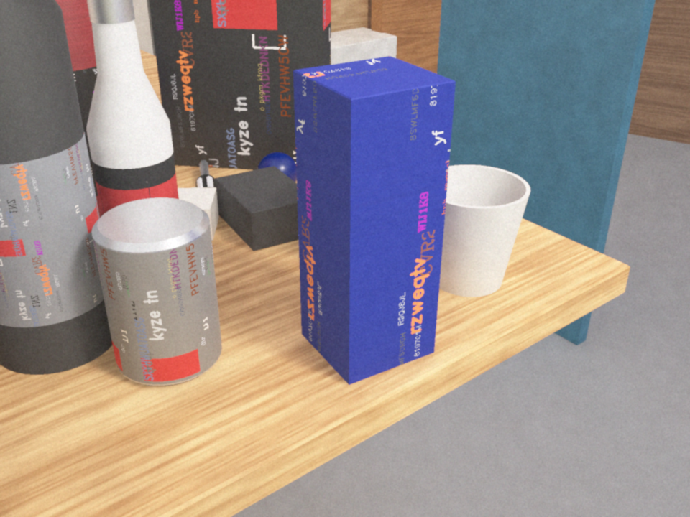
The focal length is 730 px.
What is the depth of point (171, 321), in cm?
46.4
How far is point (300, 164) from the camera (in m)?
0.472
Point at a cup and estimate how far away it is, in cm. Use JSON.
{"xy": [480, 228], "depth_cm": 55.0}
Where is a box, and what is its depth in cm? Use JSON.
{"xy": [259, 207], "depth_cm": 64.7}
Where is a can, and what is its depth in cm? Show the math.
Location: (159, 289)
Edges: (146, 199), (173, 385)
Apparent span = sqrt((173 - 146)^2 + (385 - 199)^2) = 188 px
Real span: about 12.6 cm
Distance = focal length * real span / apparent span = 730 * 12.6 / 188 = 48.9 cm
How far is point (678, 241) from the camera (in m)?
2.469
